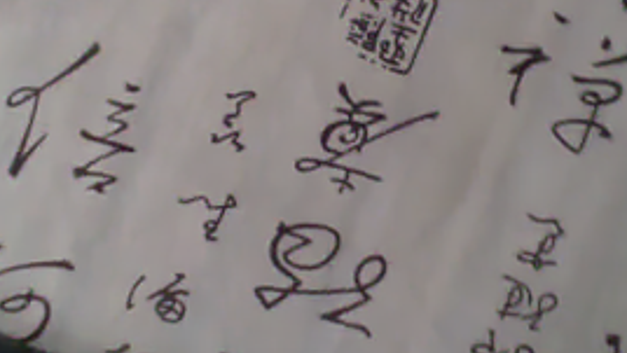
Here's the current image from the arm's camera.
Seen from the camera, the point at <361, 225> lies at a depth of 34.8 cm.
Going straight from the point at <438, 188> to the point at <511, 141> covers 2.8 cm.
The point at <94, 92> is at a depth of 34.7 cm.
